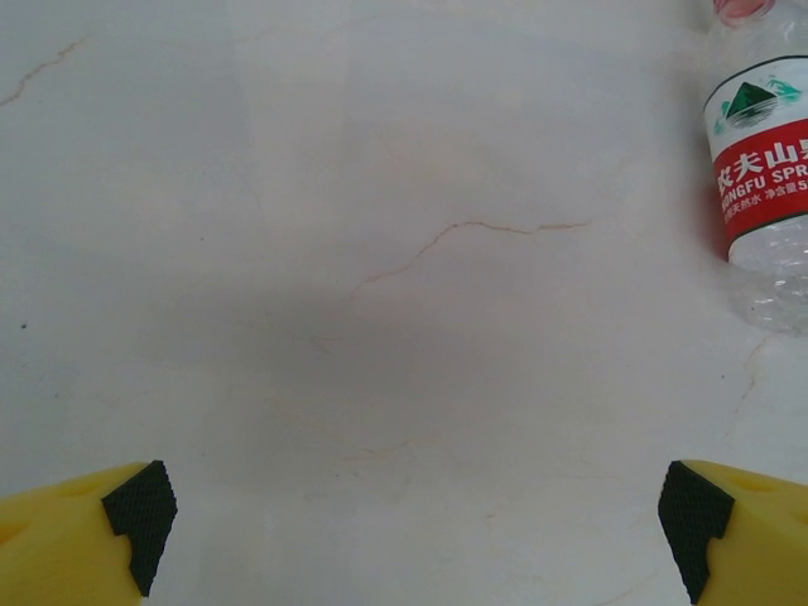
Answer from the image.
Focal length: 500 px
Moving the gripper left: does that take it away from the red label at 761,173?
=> yes
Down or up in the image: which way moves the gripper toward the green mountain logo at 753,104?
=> up
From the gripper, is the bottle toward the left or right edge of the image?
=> right
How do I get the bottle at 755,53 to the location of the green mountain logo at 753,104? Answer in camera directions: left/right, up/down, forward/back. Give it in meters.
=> 0.011 m to the left, 0.032 m down, 0.014 m back
